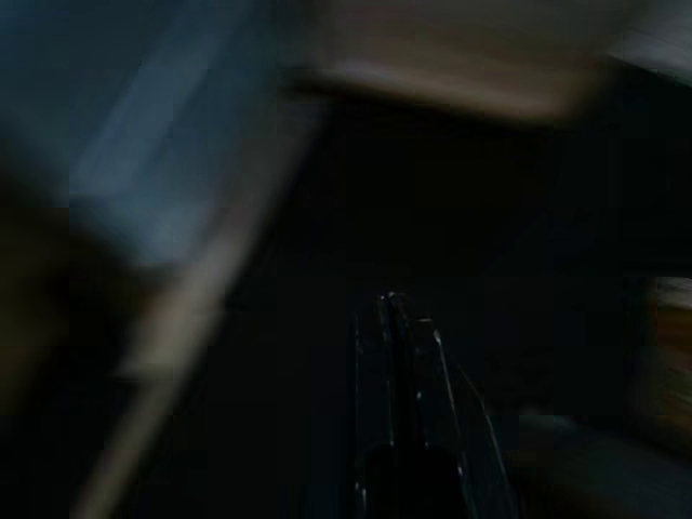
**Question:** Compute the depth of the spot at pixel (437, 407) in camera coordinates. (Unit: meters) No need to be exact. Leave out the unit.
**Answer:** 0.07

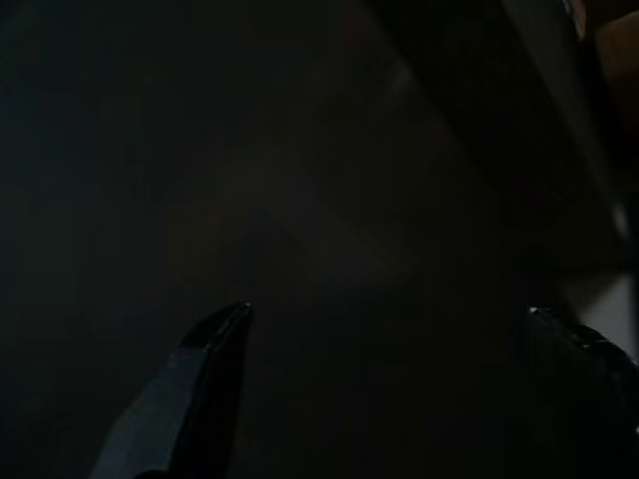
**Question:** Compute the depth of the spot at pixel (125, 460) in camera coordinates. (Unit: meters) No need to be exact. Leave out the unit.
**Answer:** 0.07

